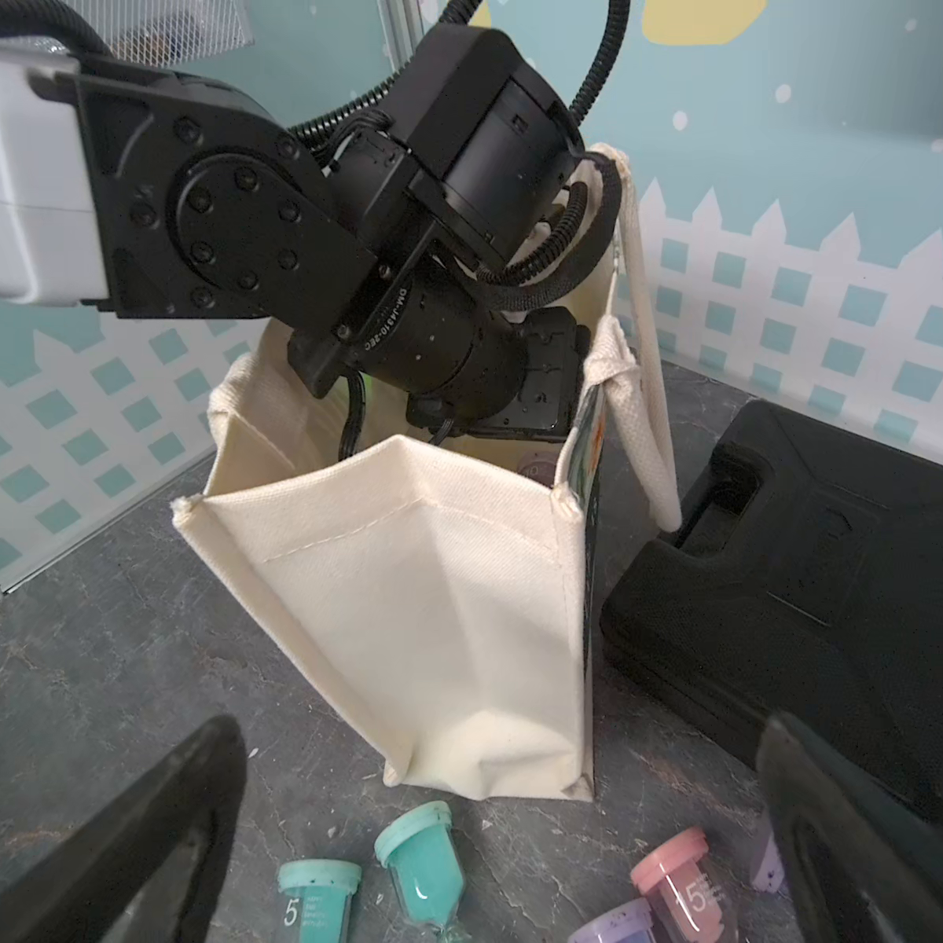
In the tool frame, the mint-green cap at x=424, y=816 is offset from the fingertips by 2 inches left, 8 inches down and 4 inches forward.
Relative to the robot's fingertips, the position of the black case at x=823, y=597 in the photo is higher.
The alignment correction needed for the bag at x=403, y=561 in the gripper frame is 1 inch left and 1 inch down.
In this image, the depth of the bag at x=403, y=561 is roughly 7 inches.
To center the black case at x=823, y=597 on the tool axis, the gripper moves 7 inches right and 5 inches down.
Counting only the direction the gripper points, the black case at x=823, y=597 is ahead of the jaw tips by 7 inches.
